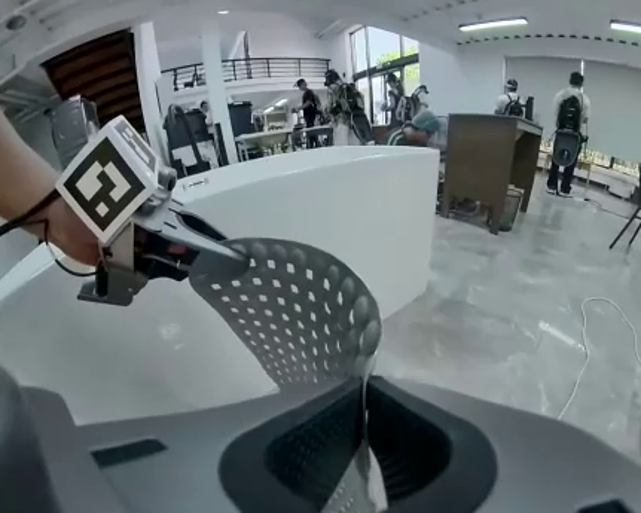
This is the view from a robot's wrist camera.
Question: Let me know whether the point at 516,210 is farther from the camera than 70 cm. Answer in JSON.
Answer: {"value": true}

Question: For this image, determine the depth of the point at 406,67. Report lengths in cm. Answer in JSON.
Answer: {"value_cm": 508.3}

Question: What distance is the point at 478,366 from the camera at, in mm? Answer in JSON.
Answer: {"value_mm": 532}

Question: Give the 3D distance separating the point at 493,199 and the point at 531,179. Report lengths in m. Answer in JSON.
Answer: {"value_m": 0.746}

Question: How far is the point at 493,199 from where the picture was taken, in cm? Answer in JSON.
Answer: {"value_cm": 114.1}

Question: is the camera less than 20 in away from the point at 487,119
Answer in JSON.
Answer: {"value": false}

